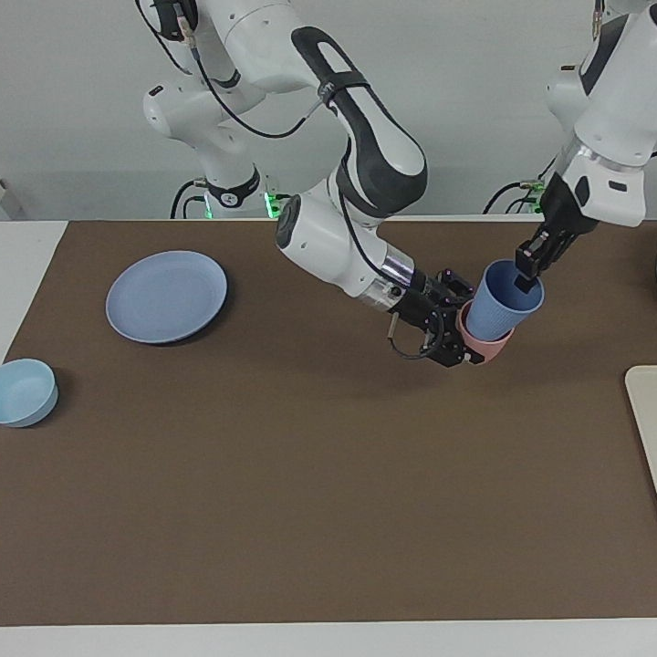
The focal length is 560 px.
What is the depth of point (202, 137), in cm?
112.7
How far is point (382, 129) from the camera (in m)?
0.68
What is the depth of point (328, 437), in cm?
94.3
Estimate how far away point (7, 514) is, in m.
0.86
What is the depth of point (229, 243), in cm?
119.9
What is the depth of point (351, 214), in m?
0.71
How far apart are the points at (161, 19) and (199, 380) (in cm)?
56.8
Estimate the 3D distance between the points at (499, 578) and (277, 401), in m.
0.46
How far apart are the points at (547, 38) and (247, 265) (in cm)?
106.2
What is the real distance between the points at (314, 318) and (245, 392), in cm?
19.7
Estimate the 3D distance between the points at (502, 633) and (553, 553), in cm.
13.9
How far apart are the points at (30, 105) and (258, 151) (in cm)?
65.4
